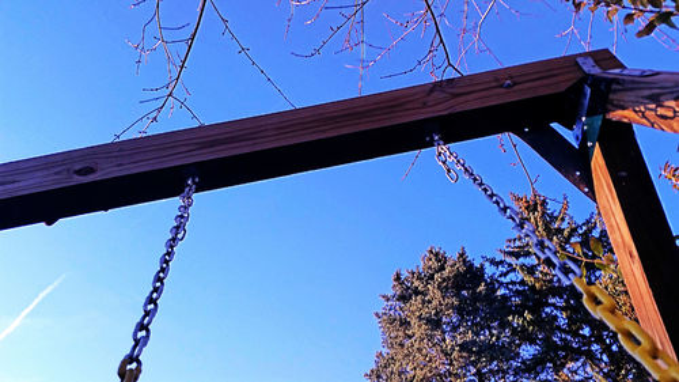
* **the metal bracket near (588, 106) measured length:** 0.3 meters
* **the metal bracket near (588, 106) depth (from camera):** 1.5 meters
